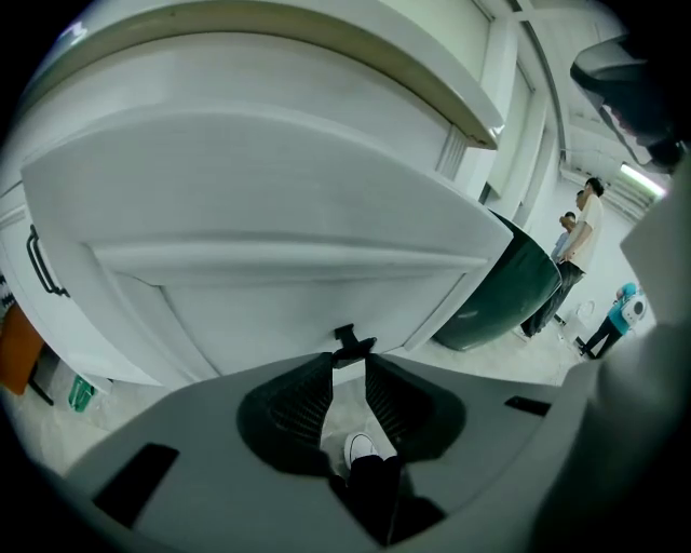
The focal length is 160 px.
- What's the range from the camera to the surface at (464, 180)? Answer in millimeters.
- Roughly 855 mm.
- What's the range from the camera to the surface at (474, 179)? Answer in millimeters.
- Roughly 840 mm.
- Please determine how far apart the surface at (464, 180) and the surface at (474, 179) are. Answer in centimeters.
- That's roughly 8.2 cm.
